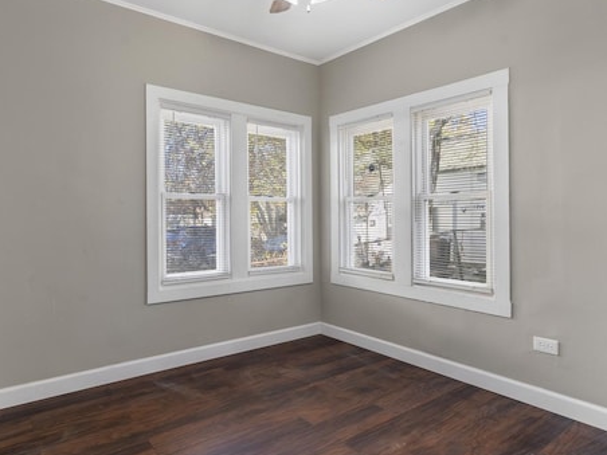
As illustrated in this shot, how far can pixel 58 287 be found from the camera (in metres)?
2.75

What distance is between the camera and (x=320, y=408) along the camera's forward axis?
107 inches

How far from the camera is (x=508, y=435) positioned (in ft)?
8.09

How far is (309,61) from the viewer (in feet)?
13.8

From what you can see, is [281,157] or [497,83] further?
[281,157]

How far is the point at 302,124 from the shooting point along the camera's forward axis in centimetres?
417

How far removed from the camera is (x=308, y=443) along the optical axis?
91.3 inches

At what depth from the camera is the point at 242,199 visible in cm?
371

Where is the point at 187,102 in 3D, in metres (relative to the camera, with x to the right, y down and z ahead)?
(-0.95, -1.02, 3.33)

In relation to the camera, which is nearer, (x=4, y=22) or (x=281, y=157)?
(x=4, y=22)

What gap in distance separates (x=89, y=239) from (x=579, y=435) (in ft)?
10.7

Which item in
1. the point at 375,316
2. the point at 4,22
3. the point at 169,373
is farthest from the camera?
the point at 375,316

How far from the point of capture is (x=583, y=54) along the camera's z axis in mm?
2601

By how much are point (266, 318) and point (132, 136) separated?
2.01 m

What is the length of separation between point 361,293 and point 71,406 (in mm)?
2494

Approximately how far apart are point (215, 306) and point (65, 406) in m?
1.31

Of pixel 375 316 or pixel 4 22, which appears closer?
pixel 4 22

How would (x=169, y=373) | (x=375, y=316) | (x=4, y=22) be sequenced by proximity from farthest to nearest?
(x=375, y=316), (x=169, y=373), (x=4, y=22)

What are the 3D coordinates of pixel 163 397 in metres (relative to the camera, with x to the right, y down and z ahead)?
(-0.95, 1.15, 2.80)

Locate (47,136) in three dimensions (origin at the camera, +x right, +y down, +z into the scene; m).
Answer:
(-1.73, -0.62, 2.69)

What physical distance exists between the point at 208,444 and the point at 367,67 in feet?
10.7

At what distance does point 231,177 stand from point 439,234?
180 centimetres

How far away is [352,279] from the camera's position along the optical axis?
404cm
